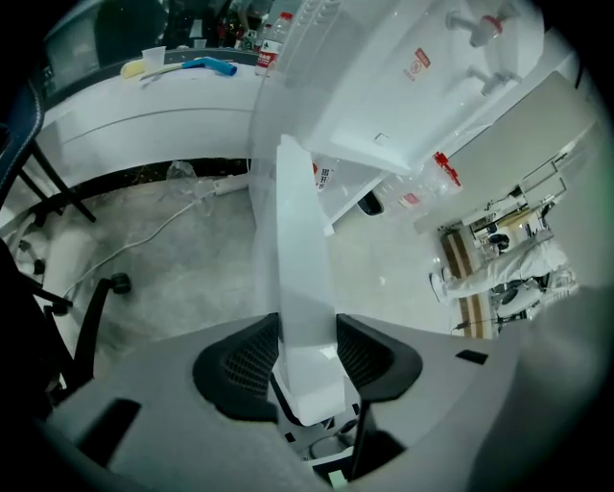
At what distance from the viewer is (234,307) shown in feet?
1.32

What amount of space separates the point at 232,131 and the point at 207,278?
0.50 meters

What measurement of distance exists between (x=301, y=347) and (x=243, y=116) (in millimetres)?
587

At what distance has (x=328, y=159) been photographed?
15.93 inches

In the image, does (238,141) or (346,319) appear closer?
(346,319)

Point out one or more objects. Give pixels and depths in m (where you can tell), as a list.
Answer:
- door (301, 240): 0.126 m
- cable (165, 224)

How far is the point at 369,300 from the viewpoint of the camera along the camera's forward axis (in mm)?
616

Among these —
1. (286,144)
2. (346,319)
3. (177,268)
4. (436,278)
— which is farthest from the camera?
(436,278)

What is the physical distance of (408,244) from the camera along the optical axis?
0.93 meters

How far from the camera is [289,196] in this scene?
0.14 m

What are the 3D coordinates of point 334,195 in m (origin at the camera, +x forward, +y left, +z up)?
(0.489, -0.100, 0.165)

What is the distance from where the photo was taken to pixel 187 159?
0.41m

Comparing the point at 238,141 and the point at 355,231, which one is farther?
the point at 355,231

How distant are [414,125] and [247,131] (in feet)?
1.61

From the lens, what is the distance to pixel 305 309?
109 mm

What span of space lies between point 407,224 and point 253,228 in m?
1.13

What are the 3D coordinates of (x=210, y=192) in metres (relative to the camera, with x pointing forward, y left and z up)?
(0.456, 0.347, 0.181)

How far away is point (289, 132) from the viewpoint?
0.589 feet
